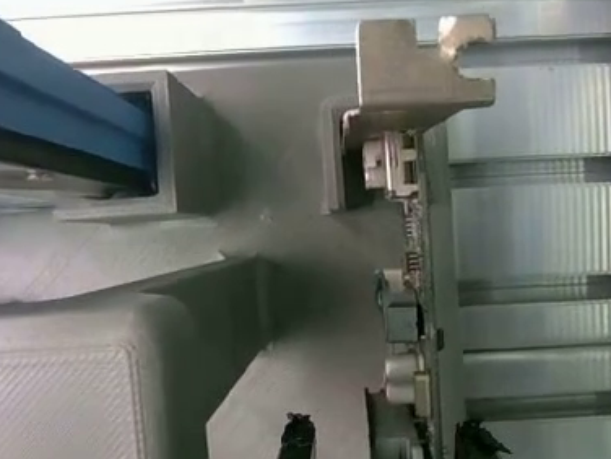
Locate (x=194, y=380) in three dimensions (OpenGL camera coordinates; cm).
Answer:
(-1.4, -2.0, -8.4)

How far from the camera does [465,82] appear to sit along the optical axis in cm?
8.7

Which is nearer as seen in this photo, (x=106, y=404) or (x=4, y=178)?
(x=106, y=404)

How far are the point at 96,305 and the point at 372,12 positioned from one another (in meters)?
0.164

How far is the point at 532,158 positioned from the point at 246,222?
0.097 metres

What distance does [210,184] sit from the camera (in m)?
0.204

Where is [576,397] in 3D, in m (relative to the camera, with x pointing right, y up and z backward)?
(0.091, -0.057, -0.208)

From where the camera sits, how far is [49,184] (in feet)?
0.469

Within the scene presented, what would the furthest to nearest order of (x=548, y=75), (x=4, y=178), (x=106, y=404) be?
(x=548, y=75)
(x=4, y=178)
(x=106, y=404)

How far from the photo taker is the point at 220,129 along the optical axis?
0.695 ft

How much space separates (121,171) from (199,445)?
91 mm

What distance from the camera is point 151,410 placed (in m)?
0.071

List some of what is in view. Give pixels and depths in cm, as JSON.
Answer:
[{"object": "gpu", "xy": [413, 336], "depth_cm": 13.6}]

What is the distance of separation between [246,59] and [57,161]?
10.2 cm

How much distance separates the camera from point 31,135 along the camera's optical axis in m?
0.117

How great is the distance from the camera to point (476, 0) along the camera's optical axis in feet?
0.689

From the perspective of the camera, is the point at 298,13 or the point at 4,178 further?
the point at 298,13

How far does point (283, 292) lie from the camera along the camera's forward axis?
8.28 inches
